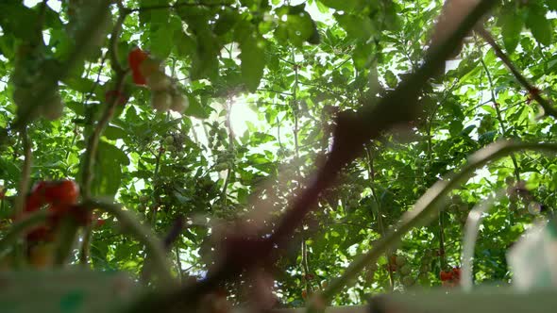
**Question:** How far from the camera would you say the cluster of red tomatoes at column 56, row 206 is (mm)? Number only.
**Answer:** 1184

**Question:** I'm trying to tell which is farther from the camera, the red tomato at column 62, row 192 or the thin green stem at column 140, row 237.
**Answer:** red tomato

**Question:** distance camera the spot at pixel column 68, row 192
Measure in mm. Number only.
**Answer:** 1229

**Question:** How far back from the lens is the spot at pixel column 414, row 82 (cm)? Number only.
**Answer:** 88.6

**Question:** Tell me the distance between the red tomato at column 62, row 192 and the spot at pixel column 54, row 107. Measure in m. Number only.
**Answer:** 0.277

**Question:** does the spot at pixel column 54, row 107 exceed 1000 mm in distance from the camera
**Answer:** Yes

